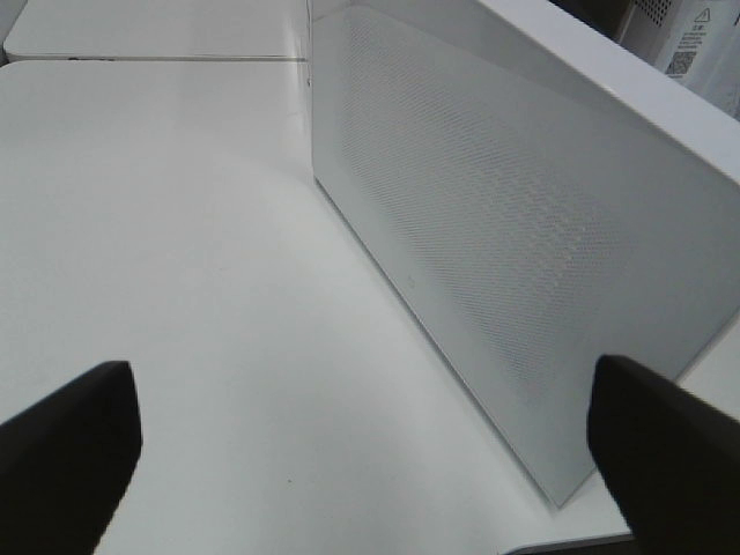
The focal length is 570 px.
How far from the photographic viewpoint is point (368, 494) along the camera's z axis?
360mm

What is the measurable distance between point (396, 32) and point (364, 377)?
0.768 ft

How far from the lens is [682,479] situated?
3.60 inches

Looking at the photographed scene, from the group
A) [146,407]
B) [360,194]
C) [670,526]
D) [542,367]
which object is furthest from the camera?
[360,194]

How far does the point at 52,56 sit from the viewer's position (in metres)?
0.67

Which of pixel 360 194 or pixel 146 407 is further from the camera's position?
pixel 360 194

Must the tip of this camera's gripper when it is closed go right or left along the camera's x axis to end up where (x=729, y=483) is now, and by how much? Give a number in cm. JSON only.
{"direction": "right", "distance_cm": 5.1}

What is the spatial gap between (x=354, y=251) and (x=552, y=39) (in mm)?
281

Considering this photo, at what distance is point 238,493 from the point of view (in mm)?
358

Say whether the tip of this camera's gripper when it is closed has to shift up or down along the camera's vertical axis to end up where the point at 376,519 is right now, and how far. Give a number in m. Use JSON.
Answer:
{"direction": "down", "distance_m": 0.131}

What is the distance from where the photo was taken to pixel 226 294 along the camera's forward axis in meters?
0.46

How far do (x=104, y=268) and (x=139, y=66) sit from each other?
1.012 ft

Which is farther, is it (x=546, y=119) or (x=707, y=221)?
(x=546, y=119)

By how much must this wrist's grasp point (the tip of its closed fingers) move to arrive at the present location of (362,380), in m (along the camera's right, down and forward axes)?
(-0.004, 0.061, 0.292)

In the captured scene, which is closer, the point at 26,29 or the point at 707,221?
the point at 707,221

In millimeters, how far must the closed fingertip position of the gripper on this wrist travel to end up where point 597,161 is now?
164

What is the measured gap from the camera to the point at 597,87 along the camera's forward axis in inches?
8.83

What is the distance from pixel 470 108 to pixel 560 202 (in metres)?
0.07

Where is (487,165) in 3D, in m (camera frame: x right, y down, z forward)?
(0.063, -0.046, 0.301)

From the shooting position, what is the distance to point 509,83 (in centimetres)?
26.6

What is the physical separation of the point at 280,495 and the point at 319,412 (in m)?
0.06

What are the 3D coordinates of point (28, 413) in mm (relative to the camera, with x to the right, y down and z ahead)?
(-55, 26, 93)

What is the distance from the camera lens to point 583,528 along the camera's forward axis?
0.35 metres

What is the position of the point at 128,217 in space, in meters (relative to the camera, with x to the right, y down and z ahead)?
(-0.212, -0.031, 0.509)

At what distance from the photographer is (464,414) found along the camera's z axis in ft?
1.31

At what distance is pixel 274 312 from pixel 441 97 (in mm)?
219

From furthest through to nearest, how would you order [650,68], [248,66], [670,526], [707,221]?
1. [248,66]
2. [650,68]
3. [707,221]
4. [670,526]
